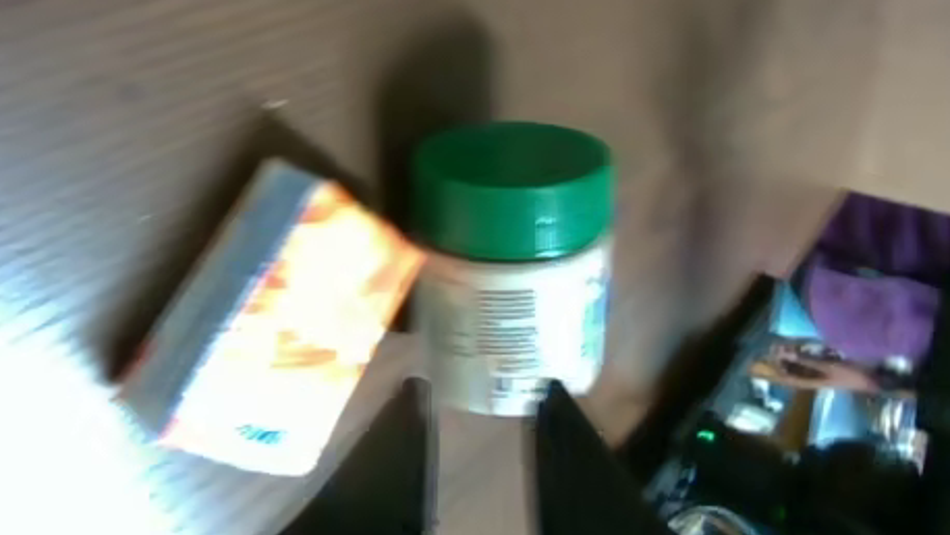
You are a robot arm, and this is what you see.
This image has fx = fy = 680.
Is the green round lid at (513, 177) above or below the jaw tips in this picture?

Above.

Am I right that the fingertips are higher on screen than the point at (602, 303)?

No.

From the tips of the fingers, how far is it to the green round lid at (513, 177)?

11.0 cm.

